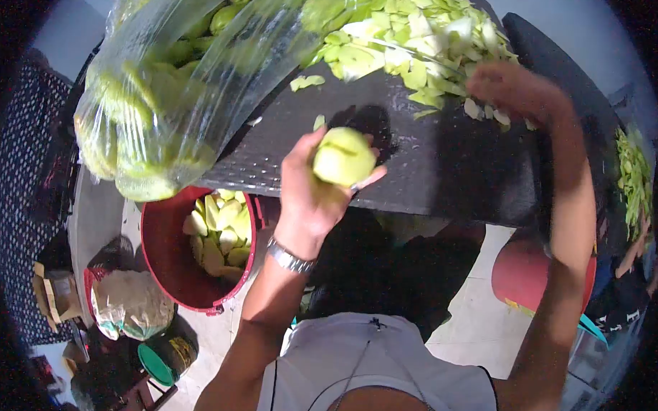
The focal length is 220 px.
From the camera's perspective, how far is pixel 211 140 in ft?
0.87

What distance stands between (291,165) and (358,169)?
77mm

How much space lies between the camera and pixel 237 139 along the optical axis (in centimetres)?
34.0

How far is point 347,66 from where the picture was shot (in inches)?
13.04

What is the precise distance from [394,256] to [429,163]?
0.19 m

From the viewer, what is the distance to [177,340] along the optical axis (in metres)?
0.89

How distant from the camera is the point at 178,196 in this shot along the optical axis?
73.6cm

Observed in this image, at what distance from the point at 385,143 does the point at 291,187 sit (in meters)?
0.17

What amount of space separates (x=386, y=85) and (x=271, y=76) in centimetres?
19.3

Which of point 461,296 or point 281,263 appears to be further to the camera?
point 461,296

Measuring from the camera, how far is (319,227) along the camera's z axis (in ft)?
0.85

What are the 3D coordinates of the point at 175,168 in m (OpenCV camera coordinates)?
(-0.196, -0.047, 0.231)

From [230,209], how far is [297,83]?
56.9cm

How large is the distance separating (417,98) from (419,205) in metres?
0.18

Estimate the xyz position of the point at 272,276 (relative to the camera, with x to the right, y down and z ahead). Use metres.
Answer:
(-0.076, 0.096, 0.281)

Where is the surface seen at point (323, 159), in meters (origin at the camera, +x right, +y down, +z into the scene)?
(-0.006, -0.051, 0.241)

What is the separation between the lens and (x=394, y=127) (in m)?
0.33

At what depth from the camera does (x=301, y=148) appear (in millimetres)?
252

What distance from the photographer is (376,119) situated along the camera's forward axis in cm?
33.0
